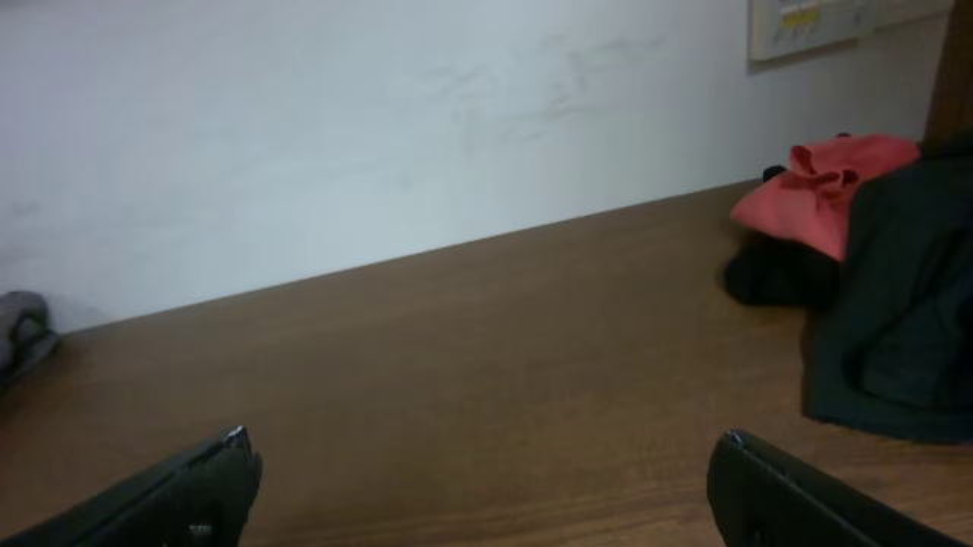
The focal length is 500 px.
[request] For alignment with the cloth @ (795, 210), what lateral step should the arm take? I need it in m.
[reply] right: 0.276 m
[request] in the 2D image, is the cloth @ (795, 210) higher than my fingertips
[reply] yes
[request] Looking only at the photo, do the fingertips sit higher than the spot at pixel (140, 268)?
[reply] no
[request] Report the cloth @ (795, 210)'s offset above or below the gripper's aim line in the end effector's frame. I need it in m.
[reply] down: 0.059 m
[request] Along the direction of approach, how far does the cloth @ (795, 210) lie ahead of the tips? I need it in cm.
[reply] 34.9 cm
